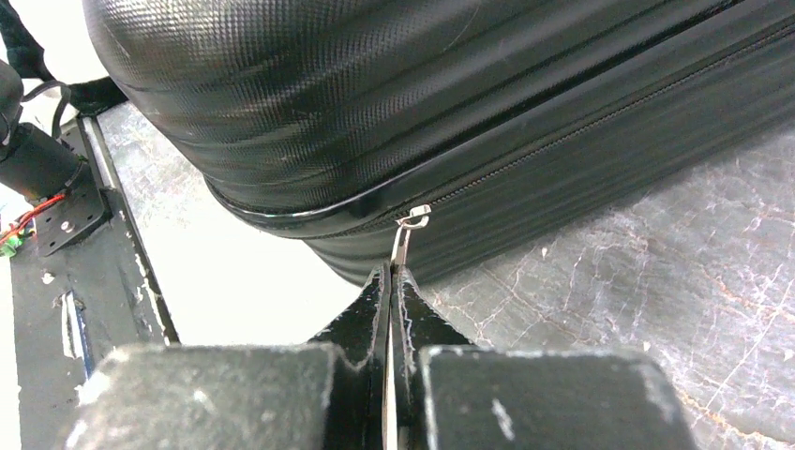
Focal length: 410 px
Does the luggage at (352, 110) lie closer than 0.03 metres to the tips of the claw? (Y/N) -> N
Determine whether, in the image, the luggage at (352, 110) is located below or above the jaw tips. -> above
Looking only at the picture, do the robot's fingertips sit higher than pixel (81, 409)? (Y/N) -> Y
